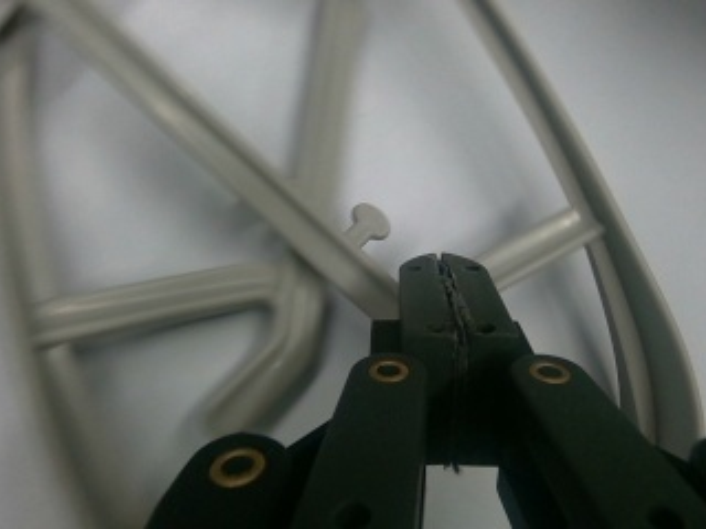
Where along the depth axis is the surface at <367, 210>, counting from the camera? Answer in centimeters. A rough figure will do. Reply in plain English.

Approximately 13 centimetres.

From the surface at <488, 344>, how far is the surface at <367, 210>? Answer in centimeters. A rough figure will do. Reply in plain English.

Looks like 7 centimetres.

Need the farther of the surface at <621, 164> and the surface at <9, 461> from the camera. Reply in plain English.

The surface at <621, 164> is further.

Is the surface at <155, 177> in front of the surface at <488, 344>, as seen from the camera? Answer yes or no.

No.

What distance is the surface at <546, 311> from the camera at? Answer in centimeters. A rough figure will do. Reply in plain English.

It's about 13 centimetres away.

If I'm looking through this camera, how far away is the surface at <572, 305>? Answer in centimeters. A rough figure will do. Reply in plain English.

Estimated at 13 centimetres.

